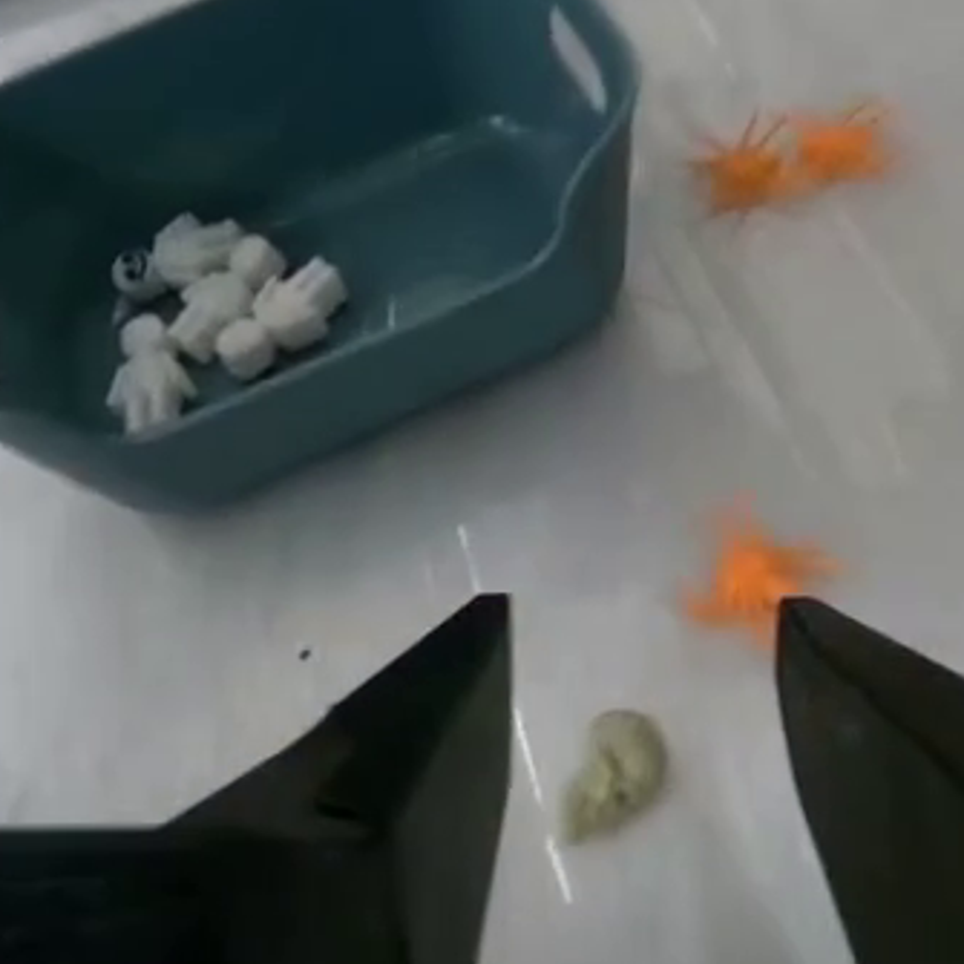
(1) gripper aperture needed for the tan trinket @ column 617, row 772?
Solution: roughly 1.4 cm
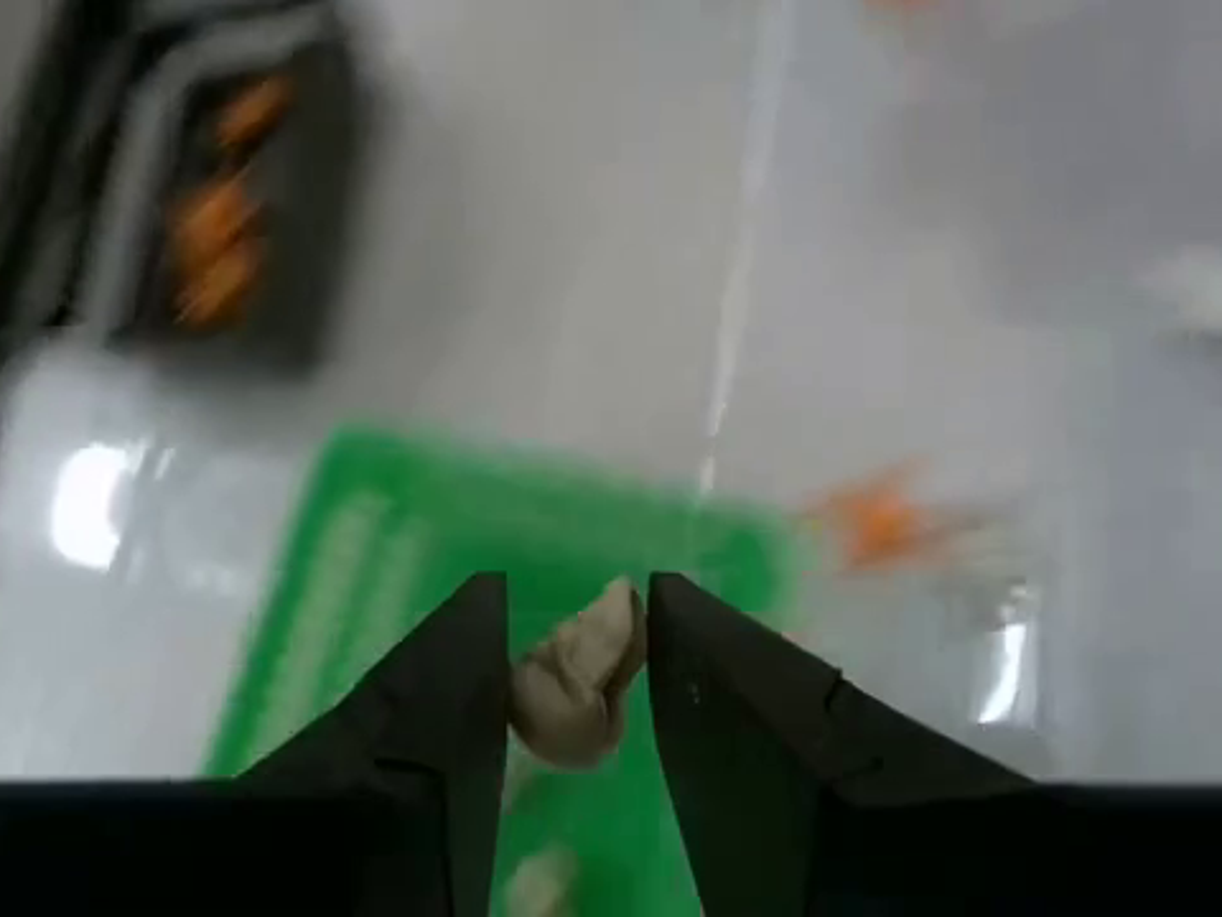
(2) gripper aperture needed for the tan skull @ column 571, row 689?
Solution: roughly 1.4 cm
